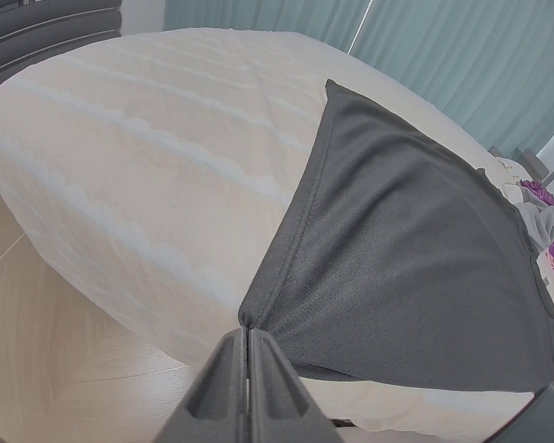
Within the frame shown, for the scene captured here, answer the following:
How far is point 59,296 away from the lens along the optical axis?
13.88 inches

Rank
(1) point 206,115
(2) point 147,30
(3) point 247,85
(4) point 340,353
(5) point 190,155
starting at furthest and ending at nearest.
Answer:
(2) point 147,30, (3) point 247,85, (1) point 206,115, (5) point 190,155, (4) point 340,353

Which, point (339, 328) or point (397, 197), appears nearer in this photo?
point (339, 328)

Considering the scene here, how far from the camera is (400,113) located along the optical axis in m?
0.457

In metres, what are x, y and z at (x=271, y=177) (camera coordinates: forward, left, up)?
(0.160, 0.004, 0.033)

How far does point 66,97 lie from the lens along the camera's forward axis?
0.463ft

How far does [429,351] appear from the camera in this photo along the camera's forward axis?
0.398 feet

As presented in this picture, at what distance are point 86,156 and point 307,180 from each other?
16.8 centimetres

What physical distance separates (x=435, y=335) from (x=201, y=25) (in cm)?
225.9

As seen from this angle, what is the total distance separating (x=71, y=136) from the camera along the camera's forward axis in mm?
121

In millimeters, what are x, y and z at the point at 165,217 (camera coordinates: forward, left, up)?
(119, 66, 2)

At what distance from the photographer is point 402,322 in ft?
0.415

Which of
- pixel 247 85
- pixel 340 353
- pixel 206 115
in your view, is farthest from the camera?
pixel 247 85

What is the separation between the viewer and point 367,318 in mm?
120

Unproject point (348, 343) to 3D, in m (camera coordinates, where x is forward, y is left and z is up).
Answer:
(0.111, -0.041, -0.068)

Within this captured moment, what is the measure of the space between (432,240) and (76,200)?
0.930ft

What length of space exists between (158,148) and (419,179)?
10.25 inches

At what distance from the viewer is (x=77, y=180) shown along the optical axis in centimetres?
11.2

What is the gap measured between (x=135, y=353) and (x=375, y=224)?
1.681 feet

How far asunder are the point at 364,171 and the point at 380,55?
5.221ft

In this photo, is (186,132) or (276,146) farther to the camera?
(276,146)

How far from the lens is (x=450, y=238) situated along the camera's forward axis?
188 millimetres

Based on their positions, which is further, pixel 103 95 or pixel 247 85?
pixel 247 85
